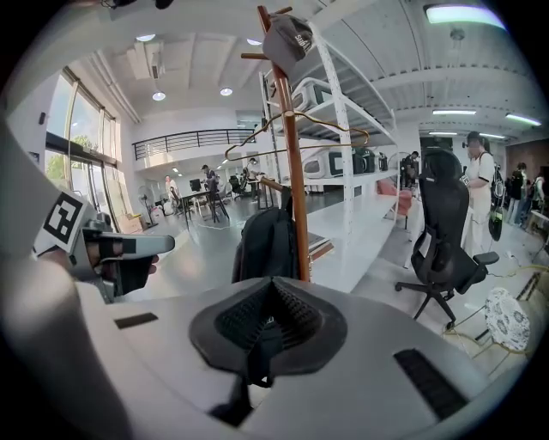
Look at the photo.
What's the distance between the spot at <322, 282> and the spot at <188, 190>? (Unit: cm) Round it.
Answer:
585 centimetres
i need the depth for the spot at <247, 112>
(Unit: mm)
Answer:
5712 millimetres
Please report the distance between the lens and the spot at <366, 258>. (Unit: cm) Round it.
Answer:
118 centimetres
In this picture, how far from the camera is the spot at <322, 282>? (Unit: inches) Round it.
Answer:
40 inches
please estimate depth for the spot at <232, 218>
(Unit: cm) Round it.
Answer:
295 centimetres
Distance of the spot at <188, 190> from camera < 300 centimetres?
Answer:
no
